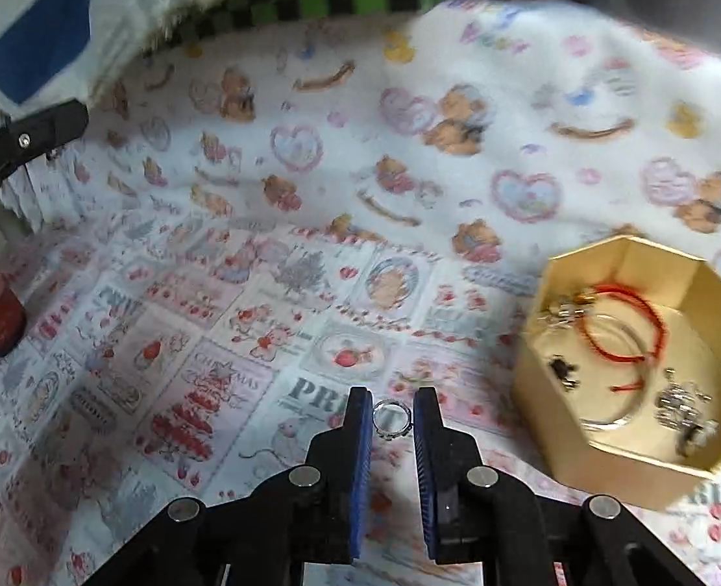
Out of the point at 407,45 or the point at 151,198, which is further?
the point at 151,198

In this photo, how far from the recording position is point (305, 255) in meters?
0.25

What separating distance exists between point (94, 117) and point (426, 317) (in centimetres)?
33.5

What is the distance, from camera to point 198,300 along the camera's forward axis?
0.23m

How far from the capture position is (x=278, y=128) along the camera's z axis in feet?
0.72

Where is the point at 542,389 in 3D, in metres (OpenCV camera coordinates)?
(0.067, 0.036, 0.134)

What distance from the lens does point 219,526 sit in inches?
2.58

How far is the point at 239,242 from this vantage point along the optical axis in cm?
26.6

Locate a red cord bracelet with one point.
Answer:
[626, 323]

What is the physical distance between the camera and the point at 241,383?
0.621ft

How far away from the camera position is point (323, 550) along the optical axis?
6.3 cm

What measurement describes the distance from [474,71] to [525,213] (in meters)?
0.08

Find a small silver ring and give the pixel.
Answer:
(391,417)

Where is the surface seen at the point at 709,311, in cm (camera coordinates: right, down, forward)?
(18.3, 1.0, 15.0)

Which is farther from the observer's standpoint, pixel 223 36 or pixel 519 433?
pixel 223 36

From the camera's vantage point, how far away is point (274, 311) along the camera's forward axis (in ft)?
0.72

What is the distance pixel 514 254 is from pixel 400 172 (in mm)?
79

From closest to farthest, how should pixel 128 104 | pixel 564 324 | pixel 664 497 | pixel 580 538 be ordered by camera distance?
pixel 580 538 < pixel 664 497 < pixel 564 324 < pixel 128 104

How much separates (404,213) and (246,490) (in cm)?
17.0
